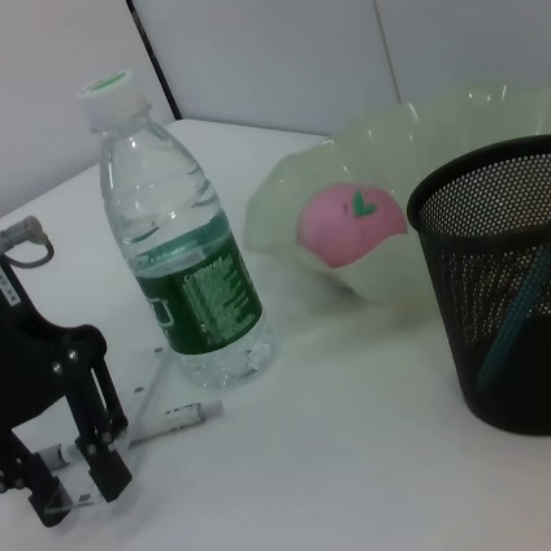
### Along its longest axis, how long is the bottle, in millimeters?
I'd say 178 millimetres.

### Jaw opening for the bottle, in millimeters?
Looks like 58 millimetres.

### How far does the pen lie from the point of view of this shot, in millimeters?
It's 436 millimetres away.

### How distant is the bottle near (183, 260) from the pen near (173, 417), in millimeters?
I get 90 millimetres.

